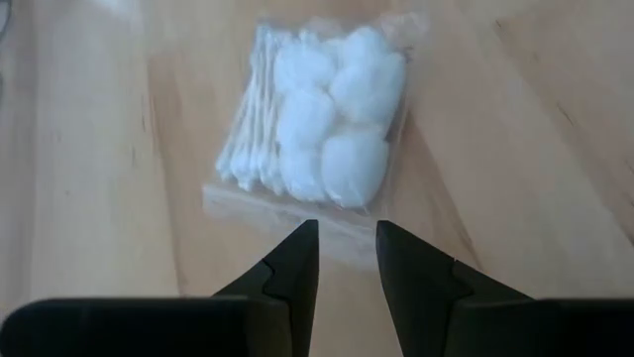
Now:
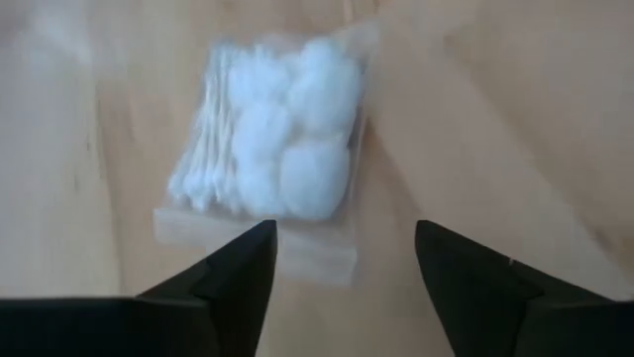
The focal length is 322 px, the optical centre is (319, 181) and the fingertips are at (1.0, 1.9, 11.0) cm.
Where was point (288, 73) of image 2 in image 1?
[333, 62]
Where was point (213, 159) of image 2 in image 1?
[258, 143]
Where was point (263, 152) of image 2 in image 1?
[305, 140]
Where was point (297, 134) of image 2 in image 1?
[339, 124]
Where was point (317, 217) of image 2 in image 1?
[354, 204]
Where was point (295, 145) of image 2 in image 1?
[337, 135]
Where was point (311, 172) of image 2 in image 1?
[351, 162]
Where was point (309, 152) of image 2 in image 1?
[350, 143]
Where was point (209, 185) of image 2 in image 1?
[254, 168]
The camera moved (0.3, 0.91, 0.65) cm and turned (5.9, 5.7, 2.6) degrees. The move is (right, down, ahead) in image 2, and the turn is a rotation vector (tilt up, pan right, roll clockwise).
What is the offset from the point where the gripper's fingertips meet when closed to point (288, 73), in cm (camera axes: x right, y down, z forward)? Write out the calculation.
In image 1: (333, 62)
Lens distortion: small
Corrected for the turn = (333, 62) rotated by (-5.9, -5.7, -2.6) degrees = (296, 99)
Shift in y = 99 - 73 = 26 px
Pixels from centre = 99 - 181 = -82 px
Depth = (focal length × move down - pixels from centre × move ahead) / shift = (322 × 0.91 - (-82) × 0.65) / 26 = (293.02 - (-53.3)) / 26 = 346.32 / 26 = 13.3 cm
Right of the camera = (x - centre x) × depth / focal length = (288 - 319) × 13.3 / 322 = -1.3 cm
Down from the camera = (y - centre y) × depth / focal length = (73 - 181) × 13.3 / 322 = -4.5 cm
From the fingertips = (right, down, depth) - fingertips = (-1.3, -4.5, 13.3) - (1.0, 1.9, 11.0) = (-2.3, -6.4, 2.3) cm
Between the fingers? no
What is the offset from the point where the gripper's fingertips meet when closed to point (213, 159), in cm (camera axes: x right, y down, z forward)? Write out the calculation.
In image 1: (258, 143)
Lens distortion: small
Corrected for the turn = (258, 143) rotated by (-5.9, -5.7, -2.6) degrees = (224, 179)
Shift in y = 179 - 159 = 20 px
Pixels from centre = 179 - 181 = -2 px
Depth = (focal length × move down - pixels from centre × move ahead) / shift = (322 × 0.91 - (-2) × 0.65) / 20 = (293.02 - (-1.3)) / 20 = 294.32 / 20 = 14.7 cm
Right of the camera = (x - centre x) × depth / focal length = (213 - 319) × 14.7 / 322 = -4.8 cm
Down from the camera = (y - centre y) × depth / focal length = (159 - 181) × 14.7 / 322 = -1.0 cm
From the fingertips = (right, down, depth) - fingertips = (-4.8, -1.0, 14.7) - (1.0, 1.9, 11.0) = (-5.8, -2.9, 3.7) cm
Between the fingers? no
